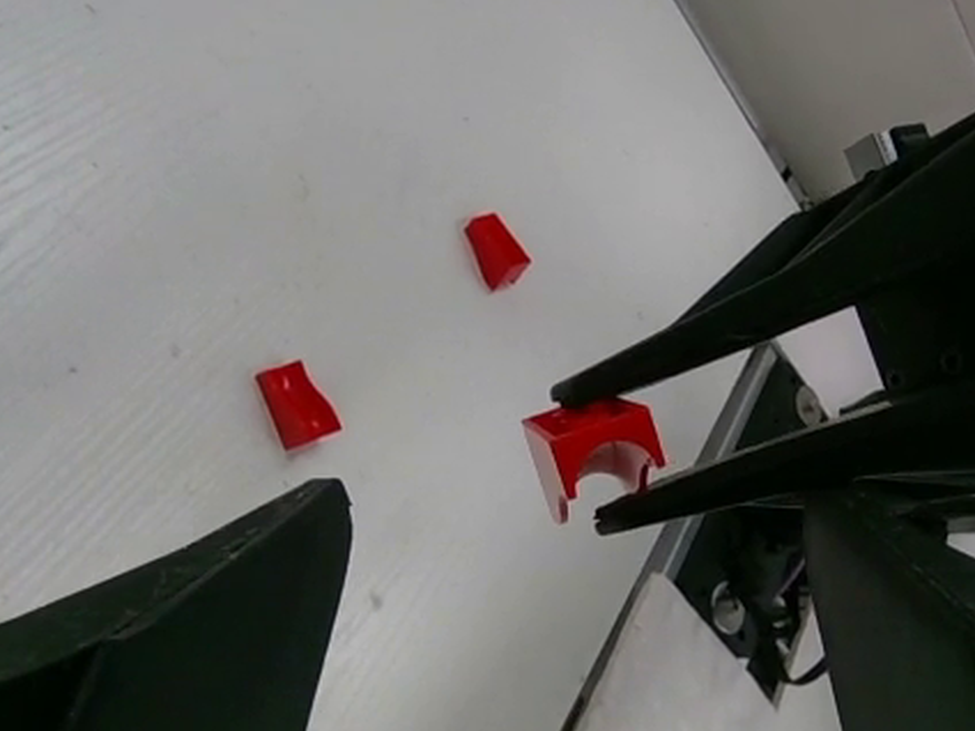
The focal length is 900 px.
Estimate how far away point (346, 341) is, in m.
0.378
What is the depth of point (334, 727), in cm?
34.1
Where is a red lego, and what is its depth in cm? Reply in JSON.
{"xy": [304, 414], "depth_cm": 34.4}
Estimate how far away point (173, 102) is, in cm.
34.3
